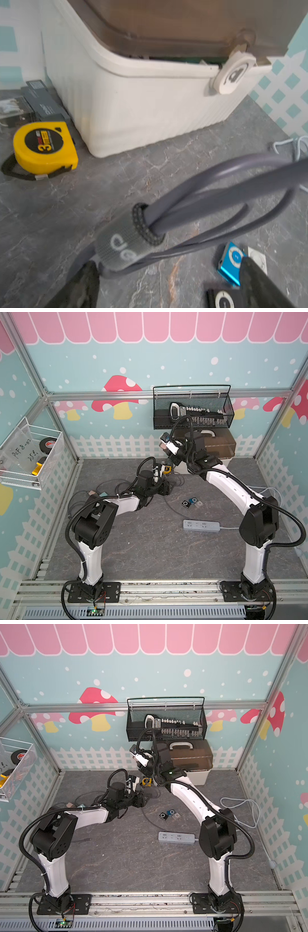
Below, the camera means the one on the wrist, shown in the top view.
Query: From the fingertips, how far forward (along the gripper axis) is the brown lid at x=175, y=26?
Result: 0.122 metres or so.
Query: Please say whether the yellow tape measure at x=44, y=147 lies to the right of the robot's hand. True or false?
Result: false
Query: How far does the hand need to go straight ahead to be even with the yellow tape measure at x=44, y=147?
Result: The yellow tape measure at x=44, y=147: 0.122 metres.
